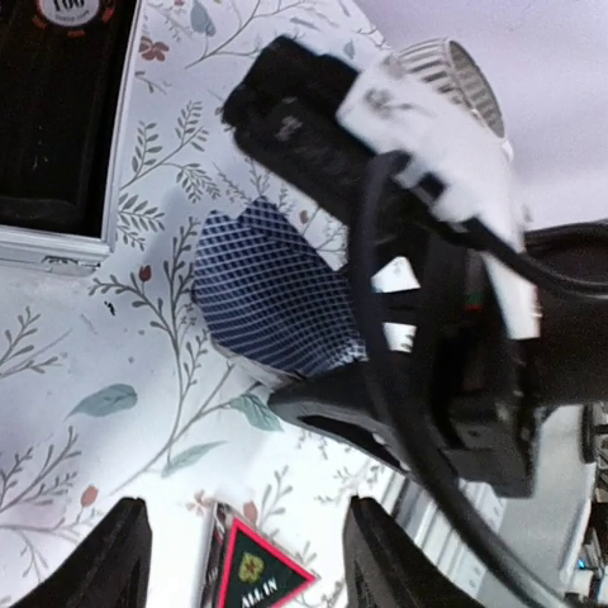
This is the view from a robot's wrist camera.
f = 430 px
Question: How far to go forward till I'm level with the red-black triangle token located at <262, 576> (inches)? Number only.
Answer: 1.1

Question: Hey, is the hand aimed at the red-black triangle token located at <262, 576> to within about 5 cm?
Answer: Nope

